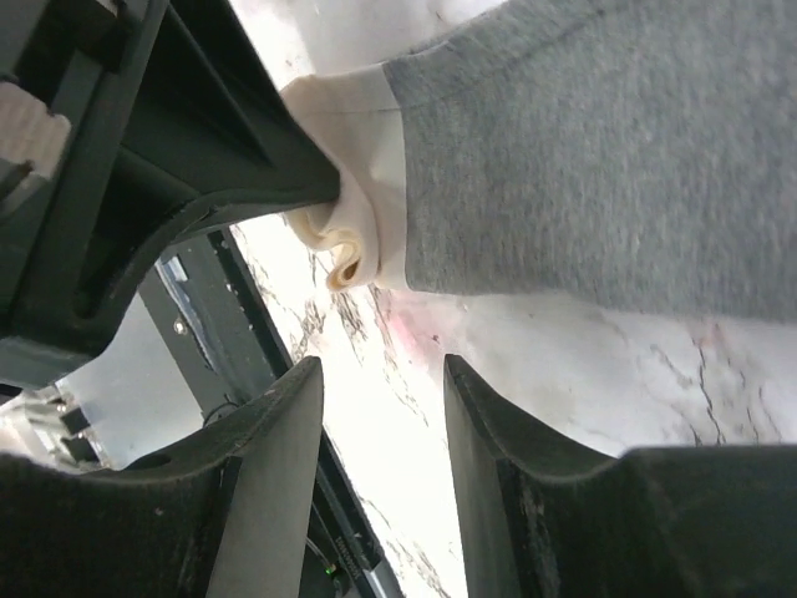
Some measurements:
the grey fabric at (x=598, y=163) left or right of hand - right
the grey fabric at (x=598, y=163) forward distance from tips along the gripper's pointing direction - 27mm
the waistband roll at (x=350, y=218) side relative to gripper (left/right) - left
